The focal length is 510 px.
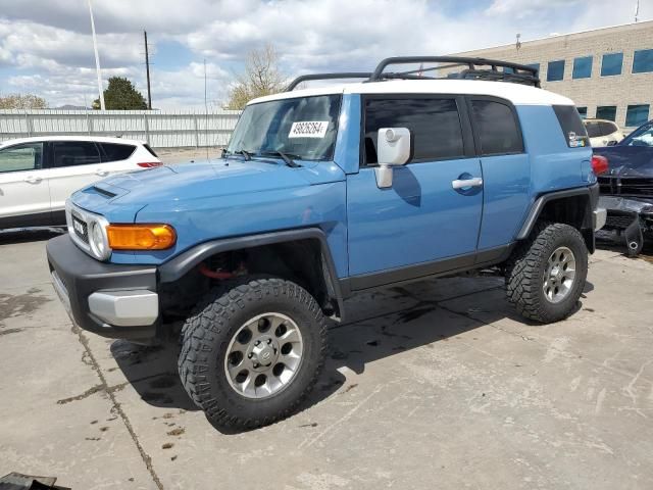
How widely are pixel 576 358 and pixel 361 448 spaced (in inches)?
77.3

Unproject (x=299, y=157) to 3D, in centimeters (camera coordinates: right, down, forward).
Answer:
(-17, -56, 331)

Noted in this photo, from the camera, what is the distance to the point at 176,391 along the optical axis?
11.2 feet

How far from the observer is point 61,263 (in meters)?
2.88

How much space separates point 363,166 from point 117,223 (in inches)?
57.0

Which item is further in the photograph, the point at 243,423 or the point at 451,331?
the point at 451,331

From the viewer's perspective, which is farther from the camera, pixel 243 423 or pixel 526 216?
pixel 526 216

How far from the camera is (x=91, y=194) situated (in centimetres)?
320

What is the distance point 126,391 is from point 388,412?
1730 millimetres

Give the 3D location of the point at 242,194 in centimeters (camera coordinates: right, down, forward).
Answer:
(-45, -27, 278)

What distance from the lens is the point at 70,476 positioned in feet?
8.38

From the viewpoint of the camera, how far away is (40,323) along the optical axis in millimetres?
4656

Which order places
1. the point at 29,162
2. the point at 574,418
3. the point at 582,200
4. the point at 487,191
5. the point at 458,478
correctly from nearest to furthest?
the point at 458,478, the point at 574,418, the point at 487,191, the point at 582,200, the point at 29,162

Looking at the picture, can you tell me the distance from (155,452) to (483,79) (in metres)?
3.63

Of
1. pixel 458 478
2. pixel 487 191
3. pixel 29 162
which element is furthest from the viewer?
pixel 29 162

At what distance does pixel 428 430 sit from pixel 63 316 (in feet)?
11.7

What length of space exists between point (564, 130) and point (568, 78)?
42.6m

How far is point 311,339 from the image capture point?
304 cm

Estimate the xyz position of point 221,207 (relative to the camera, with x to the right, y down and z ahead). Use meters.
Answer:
(-0.55, -0.19, 2.70)

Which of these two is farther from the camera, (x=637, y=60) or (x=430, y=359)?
(x=637, y=60)

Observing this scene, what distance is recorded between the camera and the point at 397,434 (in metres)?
2.88

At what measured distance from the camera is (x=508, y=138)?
12.9ft

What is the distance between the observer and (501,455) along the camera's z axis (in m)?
2.67
